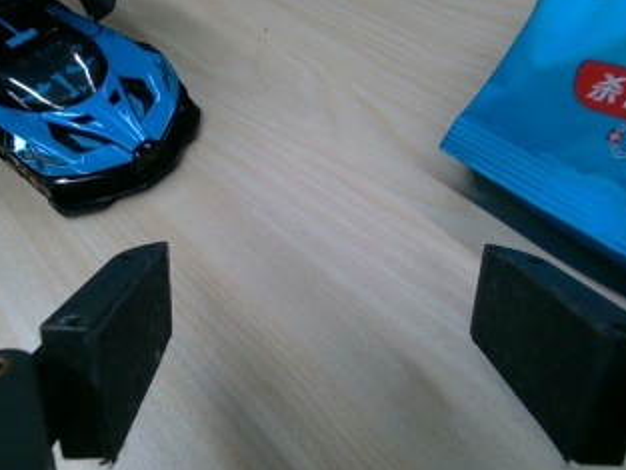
How far away from the viewer does the spot at [35, 27] sit in cm? A rough figure will do.

15cm

Which one is more in the foreground, the spot at [279, 441] or the spot at [417, 249]?

The spot at [279, 441]

Give a pixel on the car, and its distance along the optical axis in cm. If it isn't there, say "skip".

[67, 87], 15cm

